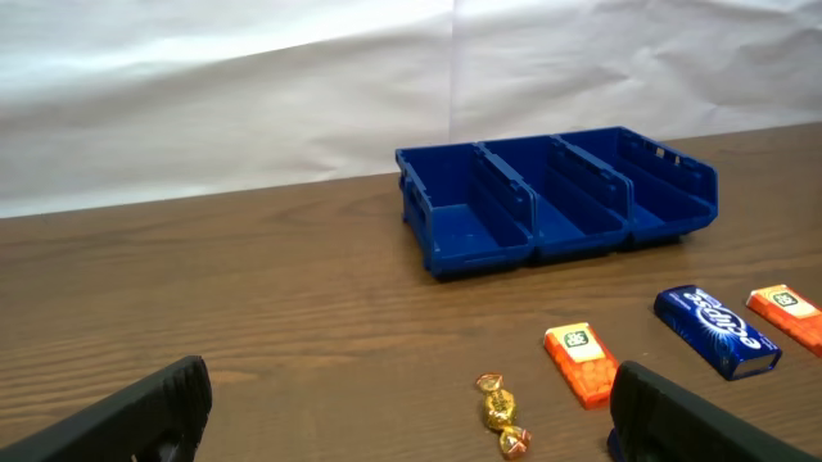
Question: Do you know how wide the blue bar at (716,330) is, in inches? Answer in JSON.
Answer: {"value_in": 1.6}

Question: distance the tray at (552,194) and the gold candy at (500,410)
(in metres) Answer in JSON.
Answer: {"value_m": 0.314}

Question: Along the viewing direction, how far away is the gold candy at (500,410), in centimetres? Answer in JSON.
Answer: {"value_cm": 26.8}

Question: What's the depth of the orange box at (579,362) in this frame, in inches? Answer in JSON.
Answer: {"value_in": 11.7}

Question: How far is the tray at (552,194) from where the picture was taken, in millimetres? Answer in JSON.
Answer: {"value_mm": 508}

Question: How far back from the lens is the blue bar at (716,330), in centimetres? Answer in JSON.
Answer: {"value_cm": 29.9}

